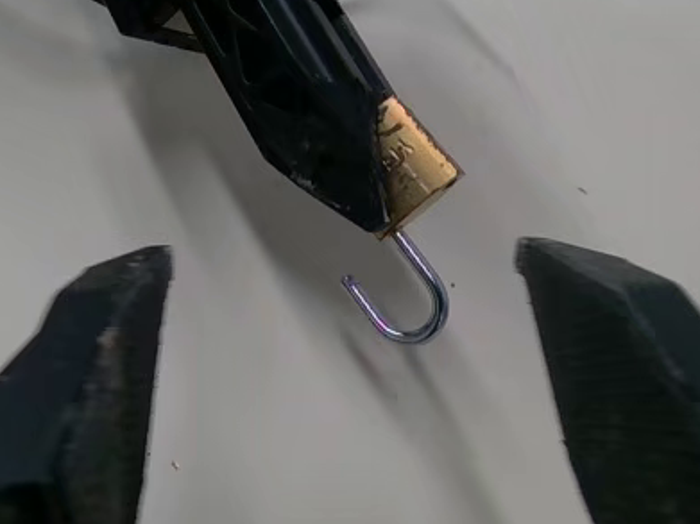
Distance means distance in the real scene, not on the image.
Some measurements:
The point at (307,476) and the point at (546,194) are 4.9 in apart.
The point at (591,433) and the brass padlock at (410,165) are 2.8 in apart.
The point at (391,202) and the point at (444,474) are 3.0 in apart.
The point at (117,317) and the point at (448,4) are 9.5 in apart.
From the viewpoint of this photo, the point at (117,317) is 2.9 in away.
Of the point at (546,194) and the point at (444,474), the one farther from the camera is the point at (546,194).
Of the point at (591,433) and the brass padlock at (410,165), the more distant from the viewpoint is the brass padlock at (410,165).
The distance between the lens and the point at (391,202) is 5.7 in.
